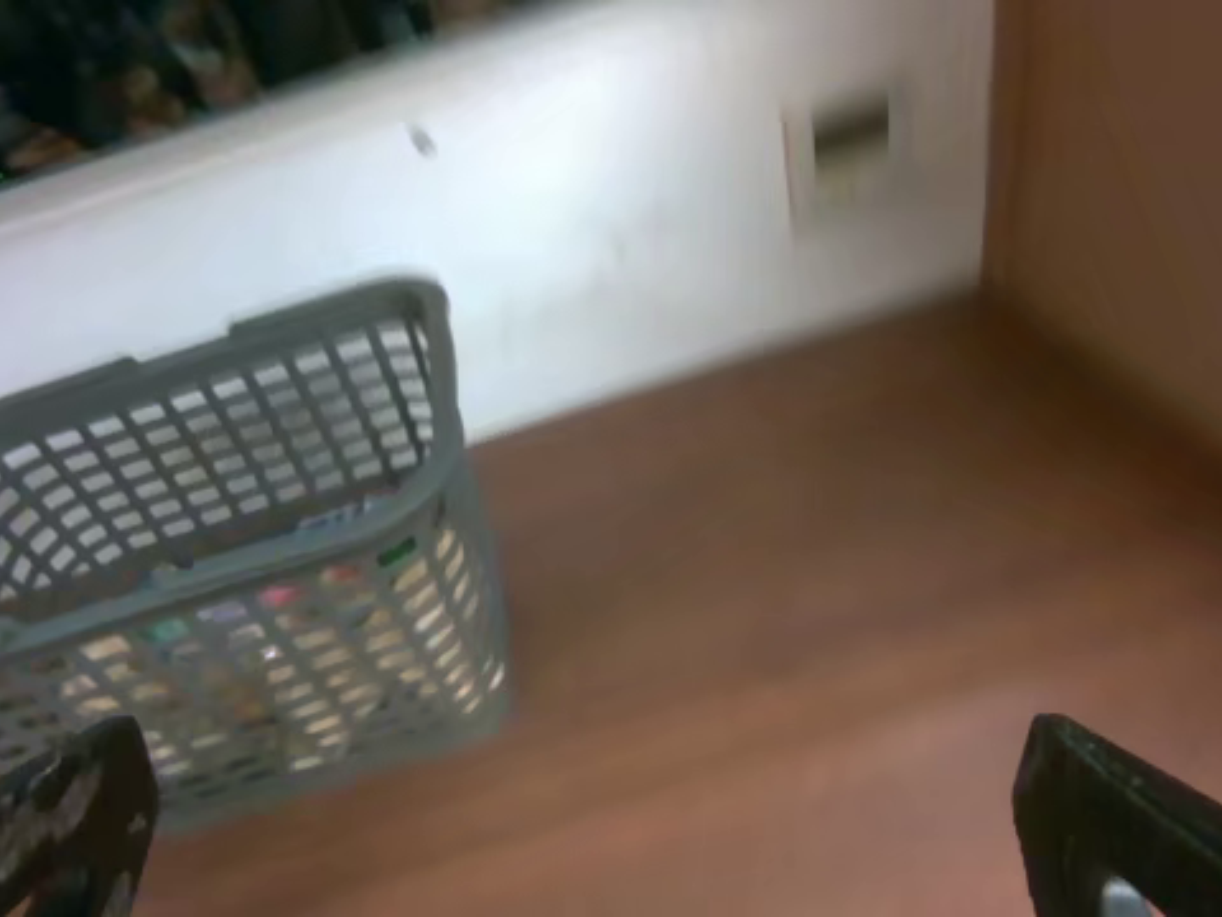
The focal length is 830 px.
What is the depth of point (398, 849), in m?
0.597
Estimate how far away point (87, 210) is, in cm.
72.1
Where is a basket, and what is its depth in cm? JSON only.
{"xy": [174, 546], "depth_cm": 76.4}
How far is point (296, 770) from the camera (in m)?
0.624
